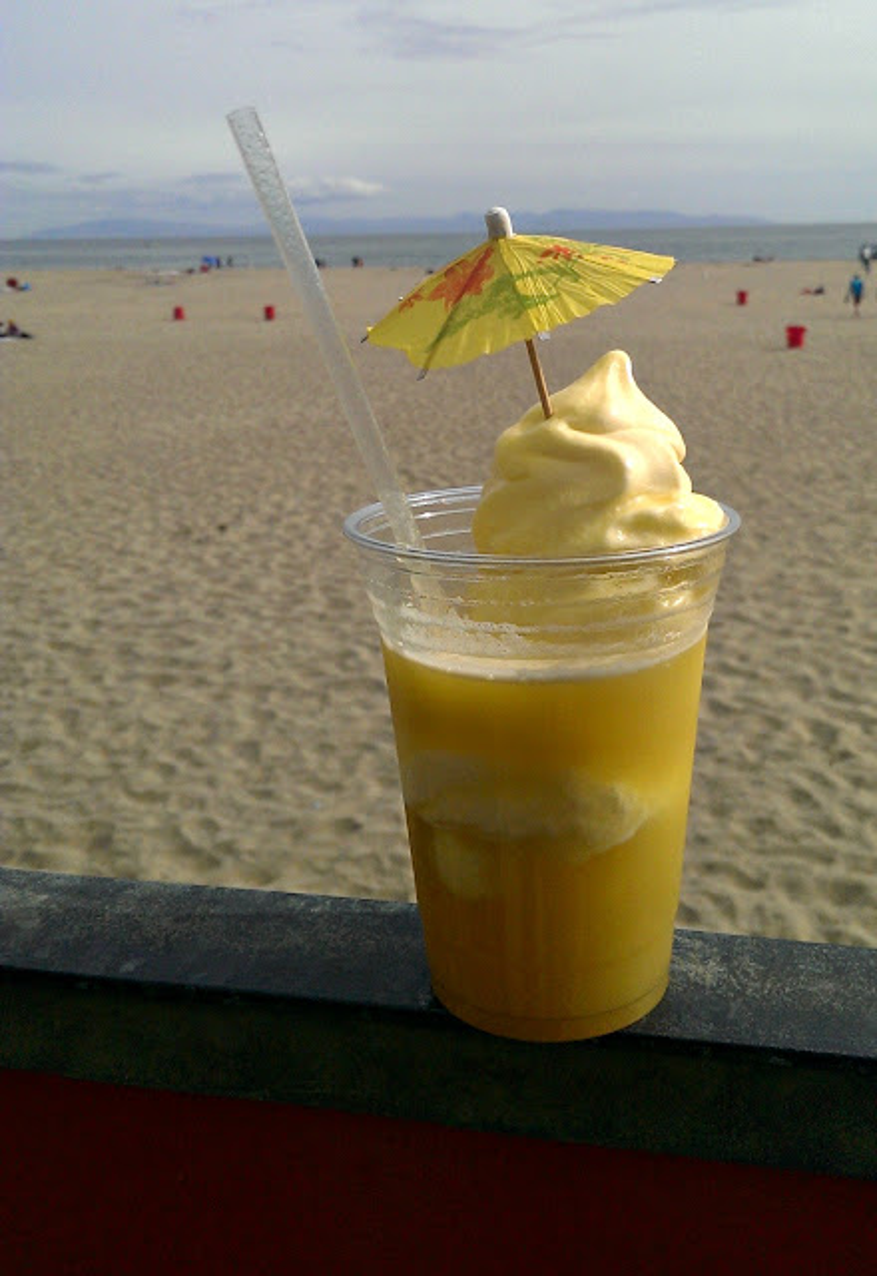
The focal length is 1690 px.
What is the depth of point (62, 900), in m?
0.523
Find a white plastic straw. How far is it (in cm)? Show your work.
Position in the image: (319, 318)
Endpoints: (240, 110), (411, 545)
Size in pixels = √((411 − 240)² + (545 − 110)²) = 467 px
True size ≈ 11.5 cm
Distance from the camera = focal length × true size ÷ size in pixels = 1690 × 11.5 ÷ 467 = 41.6 cm
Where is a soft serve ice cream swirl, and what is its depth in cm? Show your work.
Position in the image: (592, 475)
Endpoints: (479, 505), (684, 453)
Size in pixels = √((684 − 479)² + (505 − 453)²) = 211 px
True size ≈ 5.3 cm
Distance from the camera = focal length × true size ÷ size in pixels = 1690 × 5.3 ÷ 211 = 42.5 cm
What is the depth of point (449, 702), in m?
0.411
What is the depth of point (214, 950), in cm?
48.9
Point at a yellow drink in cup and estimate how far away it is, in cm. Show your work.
Position in the image: (541, 760)
Endpoints: (477, 489), (565, 1039)
Size in pixels = √((565 − 477)² + (1039 − 489)²) = 557 px
True size ≈ 13.7 cm
Distance from the camera = focal length × true size ÷ size in pixels = 1690 × 13.7 ÷ 557 = 41.6 cm
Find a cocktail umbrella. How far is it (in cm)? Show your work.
Position in the image: (511, 296)
Endpoints: (367, 339), (670, 260)
Size in pixels = √((670 − 367)² + (339 − 260)²) = 313 px
True size ≈ 7.4 cm
Distance from the camera = focal length × true size ÷ size in pixels = 1690 × 7.4 ÷ 313 = 40.0 cm
